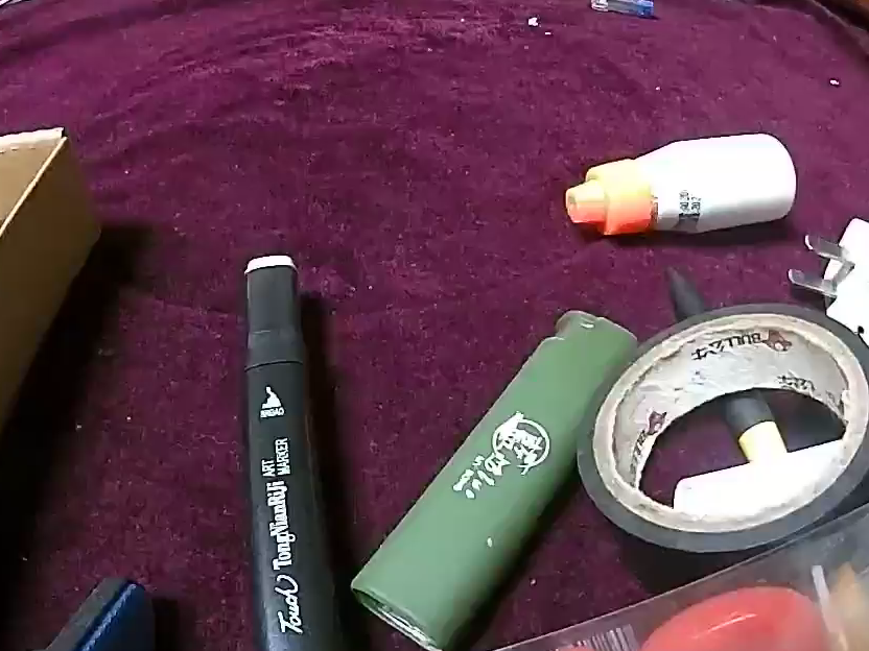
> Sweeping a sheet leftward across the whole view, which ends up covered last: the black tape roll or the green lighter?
The green lighter
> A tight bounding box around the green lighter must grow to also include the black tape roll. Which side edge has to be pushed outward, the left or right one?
Right
